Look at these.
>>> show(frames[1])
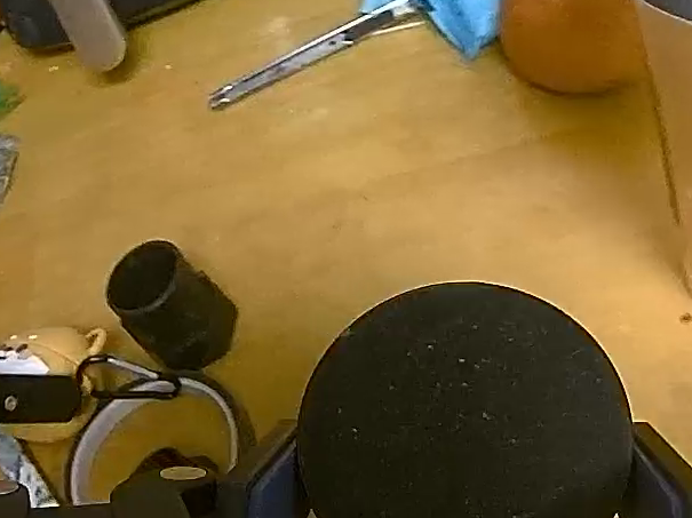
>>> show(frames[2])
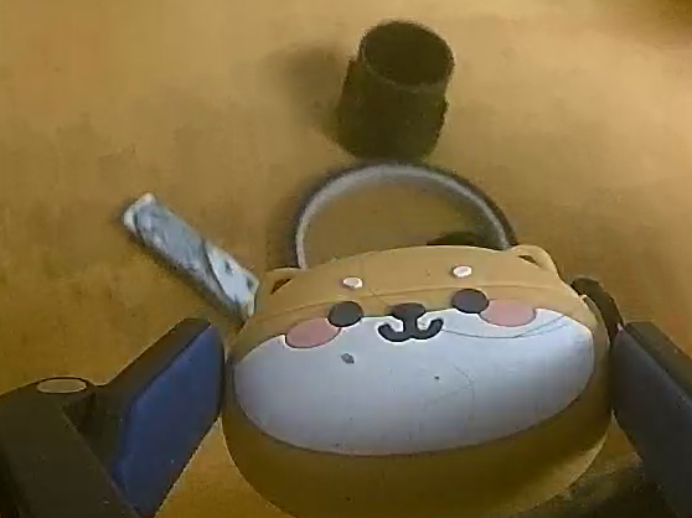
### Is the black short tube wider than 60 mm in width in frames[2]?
No.

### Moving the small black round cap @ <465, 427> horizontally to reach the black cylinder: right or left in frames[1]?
Left.

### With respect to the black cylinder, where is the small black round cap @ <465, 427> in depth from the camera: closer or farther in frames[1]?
Closer.

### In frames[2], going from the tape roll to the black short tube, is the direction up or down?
Up.

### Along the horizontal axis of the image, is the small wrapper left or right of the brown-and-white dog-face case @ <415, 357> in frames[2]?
Left.

